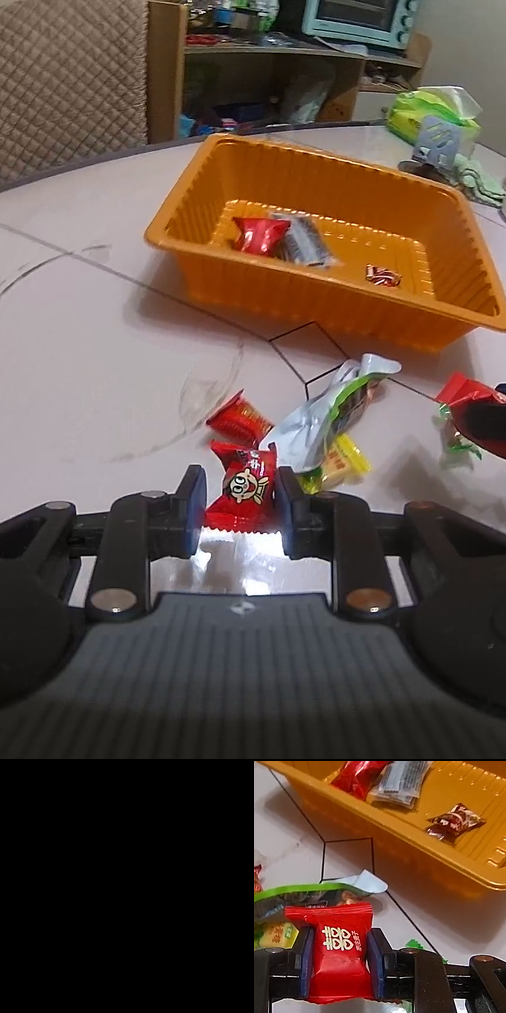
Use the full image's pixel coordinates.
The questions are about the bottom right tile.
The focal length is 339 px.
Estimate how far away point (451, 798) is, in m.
0.33
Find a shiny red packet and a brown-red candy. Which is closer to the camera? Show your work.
Shiny red packet: pixel (362, 770), depth: about 33.8 cm
Brown-red candy: pixel (456, 820), depth: about 28.8 cm
Depths: 28.8 < 33.8
Closer to the camera: brown-red candy
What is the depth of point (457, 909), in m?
0.25
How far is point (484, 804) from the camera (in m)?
0.32
